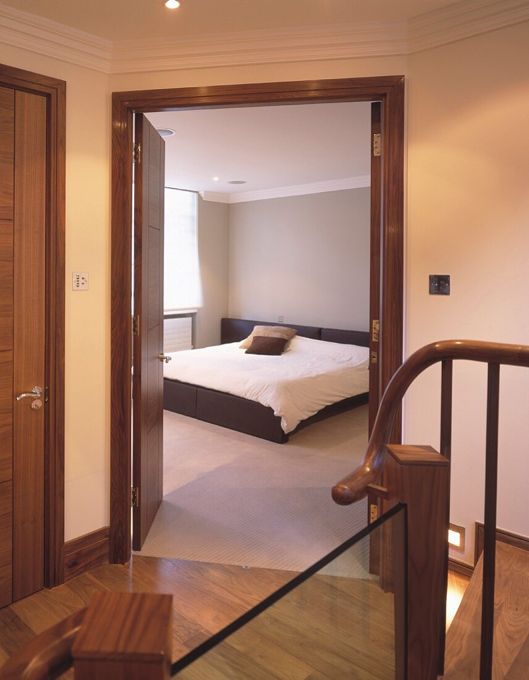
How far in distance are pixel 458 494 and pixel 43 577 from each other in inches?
77.2

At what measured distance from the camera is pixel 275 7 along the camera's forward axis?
2268 mm

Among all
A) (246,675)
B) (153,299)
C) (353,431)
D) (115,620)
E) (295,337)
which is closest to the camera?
(115,620)

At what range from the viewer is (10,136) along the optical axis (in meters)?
2.29

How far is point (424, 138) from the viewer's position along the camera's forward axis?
96.7 inches

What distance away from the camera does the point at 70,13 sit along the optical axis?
2.31 meters

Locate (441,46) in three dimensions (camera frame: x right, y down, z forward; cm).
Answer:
(78, -129, 238)

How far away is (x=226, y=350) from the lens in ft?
21.4

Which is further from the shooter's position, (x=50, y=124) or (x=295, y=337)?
(x=295, y=337)

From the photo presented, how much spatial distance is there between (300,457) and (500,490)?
2159mm

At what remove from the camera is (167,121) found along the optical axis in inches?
167

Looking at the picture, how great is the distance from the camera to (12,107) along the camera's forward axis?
229 cm

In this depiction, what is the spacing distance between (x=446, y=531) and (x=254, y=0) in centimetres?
212

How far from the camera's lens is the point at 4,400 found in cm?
233

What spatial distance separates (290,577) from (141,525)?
2.71 ft

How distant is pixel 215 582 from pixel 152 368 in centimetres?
116

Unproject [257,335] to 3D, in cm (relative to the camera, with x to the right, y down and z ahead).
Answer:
(-9, -5, 671)

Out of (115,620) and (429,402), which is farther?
(429,402)

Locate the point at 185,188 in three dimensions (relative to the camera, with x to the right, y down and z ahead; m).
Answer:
(-1.10, -2.10, 7.50)

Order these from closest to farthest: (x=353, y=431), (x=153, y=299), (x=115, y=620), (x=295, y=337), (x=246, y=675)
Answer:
(x=115, y=620) < (x=246, y=675) < (x=153, y=299) < (x=353, y=431) < (x=295, y=337)

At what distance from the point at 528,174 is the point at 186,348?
594 centimetres

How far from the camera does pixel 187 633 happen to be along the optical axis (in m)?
2.19
